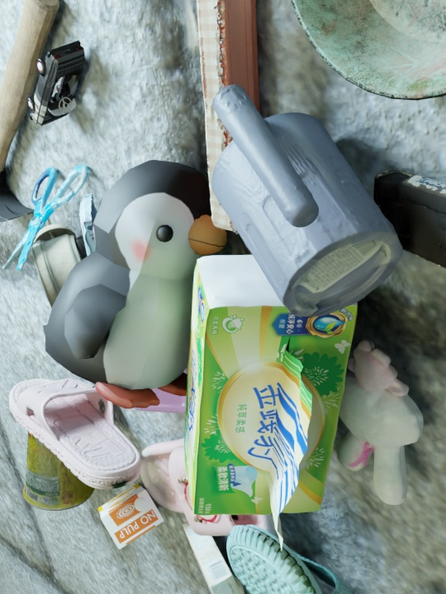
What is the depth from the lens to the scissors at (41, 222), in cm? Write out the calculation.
Opposite edges: (81, 164), (2, 268)
Actual size parallel to the image plane ≈ 13.4 cm
Apparent size = √((81 - 2)² + (268 - 164)²) = 131 px
Focal length ≈ 760 px
Depth = focal length · actual size / apparent size = 760 · 13.4 / 131 = 77.7 cm
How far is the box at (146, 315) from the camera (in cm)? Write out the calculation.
Opposite edges: (162, 192), (150, 409)
Actual size parallel to the image plane ≈ 21.5 cm
Apparent size = √((162 - 150)² + (409 - 192)²) = 217 px
Depth = focal length · actual size / apparent size = 760 · 21.5 / 217 = 75.3 cm
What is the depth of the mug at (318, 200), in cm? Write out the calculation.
Opposite edges: (217, 92), (362, 299)
Actual size parallel to the image plane ≈ 15.4 cm
Apparent size = √((362 - 217)² + (299 - 92)²) = 253 px
Depth = focal length · actual size / apparent size = 760 · 15.4 / 253 = 46.3 cm
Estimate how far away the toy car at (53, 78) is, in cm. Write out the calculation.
Opposite edges: (67, 44), (49, 122)
Actual size parallel to the image plane ≈ 7.5 cm
Apparent size = √((67 - 49)² + (122 - 44)²) = 80 px
Depth = focal length · actual size / apparent size = 760 · 7.5 / 80 = 71.2 cm
